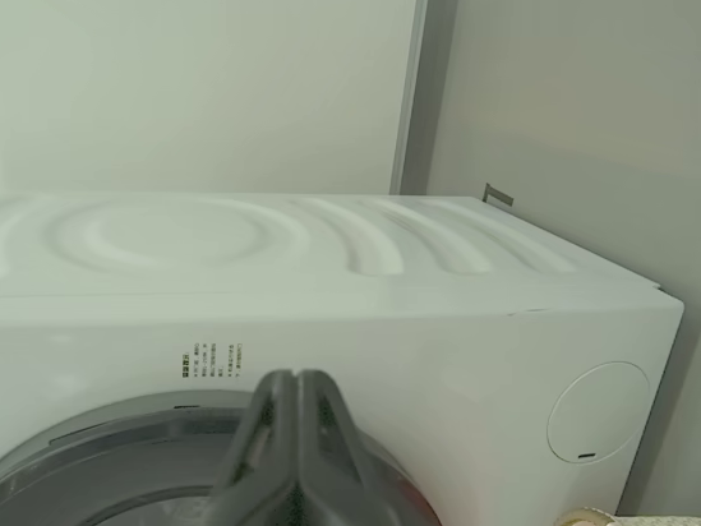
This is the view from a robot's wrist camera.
In this image, the depth of the spot at [340, 50] is roughly 95.6 cm.
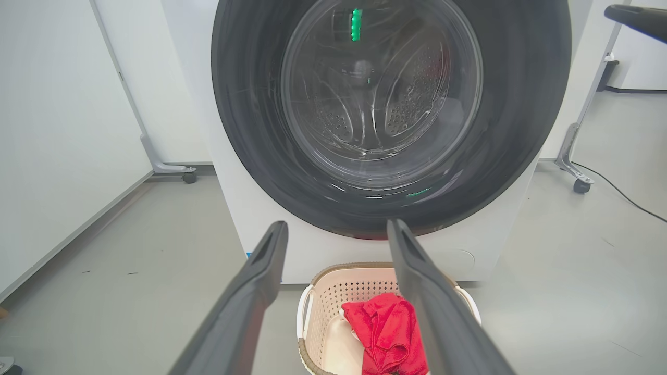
In this image, the depth of the castor seen at [188, 176] is roughly 101.6 cm.
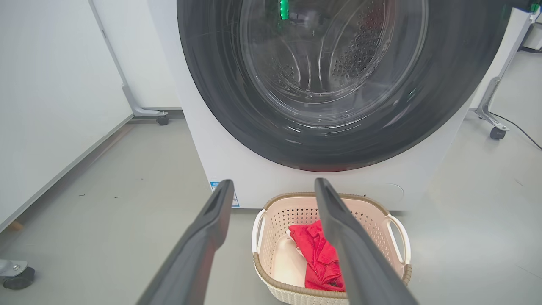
In this image, the depth of the spot at [217, 126] is roughly 41.5 cm.
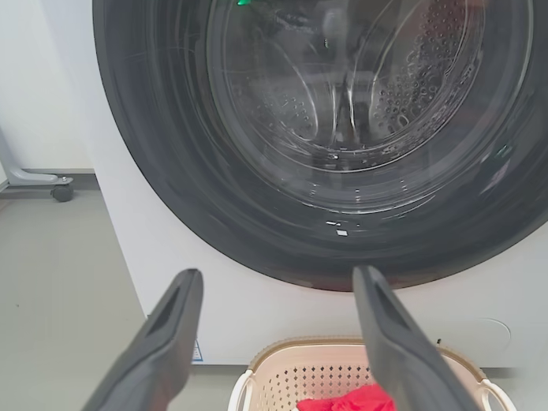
In this image, the depth of the basket seen at [279, 385] is roughly 43.6 cm.
